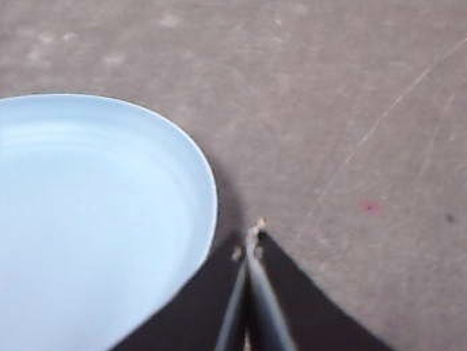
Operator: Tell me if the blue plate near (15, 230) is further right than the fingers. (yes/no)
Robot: no
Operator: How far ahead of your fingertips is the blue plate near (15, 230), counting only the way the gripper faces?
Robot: 14.5 centimetres
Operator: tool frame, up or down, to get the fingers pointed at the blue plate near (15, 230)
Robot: down
